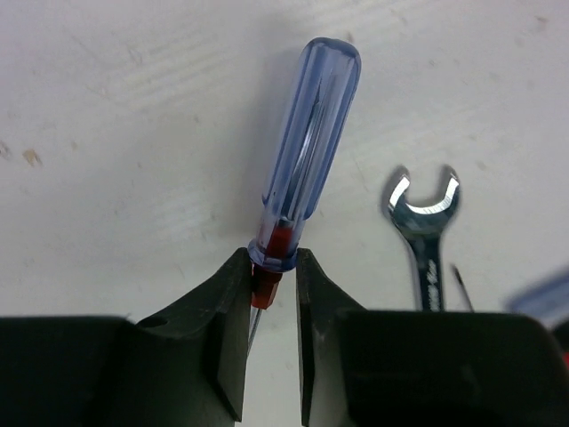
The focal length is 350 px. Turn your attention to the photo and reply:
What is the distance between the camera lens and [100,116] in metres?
0.135

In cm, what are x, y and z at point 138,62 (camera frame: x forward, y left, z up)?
(12.9, 5.5, 5.8)

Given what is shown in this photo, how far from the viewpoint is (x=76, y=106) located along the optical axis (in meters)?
0.133

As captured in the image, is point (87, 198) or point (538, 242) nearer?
point (87, 198)

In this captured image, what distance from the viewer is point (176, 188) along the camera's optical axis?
151mm

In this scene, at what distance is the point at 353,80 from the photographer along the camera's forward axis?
0.109 meters

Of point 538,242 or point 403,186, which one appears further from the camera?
point 538,242

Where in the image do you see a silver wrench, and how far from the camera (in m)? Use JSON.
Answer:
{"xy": [424, 222], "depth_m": 0.169}

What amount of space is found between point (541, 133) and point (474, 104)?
0.038 metres

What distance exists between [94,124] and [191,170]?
0.134ft

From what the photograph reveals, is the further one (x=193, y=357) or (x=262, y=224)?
(x=262, y=224)

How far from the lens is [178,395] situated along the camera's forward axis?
60 millimetres

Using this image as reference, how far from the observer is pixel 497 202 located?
0.170 metres

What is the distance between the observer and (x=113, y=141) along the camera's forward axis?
0.459ft

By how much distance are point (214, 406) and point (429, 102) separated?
13.7 centimetres

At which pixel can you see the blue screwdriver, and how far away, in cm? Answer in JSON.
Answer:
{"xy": [311, 133], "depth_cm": 11.2}

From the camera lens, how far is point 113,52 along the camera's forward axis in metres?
0.126

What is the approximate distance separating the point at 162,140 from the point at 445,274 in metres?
0.158

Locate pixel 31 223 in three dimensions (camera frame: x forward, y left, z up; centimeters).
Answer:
(15.2, 11.3, -0.2)
